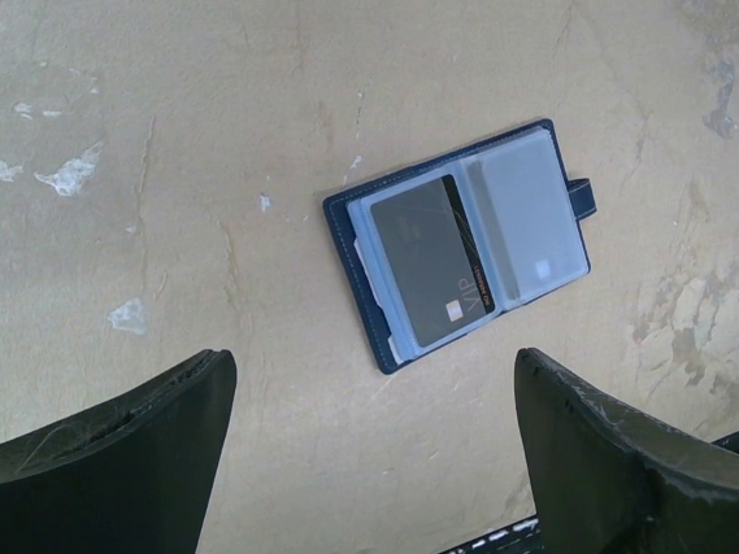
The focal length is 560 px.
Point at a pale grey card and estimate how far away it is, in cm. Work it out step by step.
Pixel: (525, 217)
Edge pixels: (503, 145), (546, 291)
Size in the image = sqrt((546 - 503)^2 + (291 - 145)^2) = 152 px
Real size ≈ 9.2 cm
Depth = focal length * real size / size in the image = 560 * 9.2 / 152 = 33.9 cm
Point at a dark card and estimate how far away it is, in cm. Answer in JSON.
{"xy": [427, 264], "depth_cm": 31.2}
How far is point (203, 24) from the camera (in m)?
0.267
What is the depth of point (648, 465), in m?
0.073
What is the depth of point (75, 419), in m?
0.092
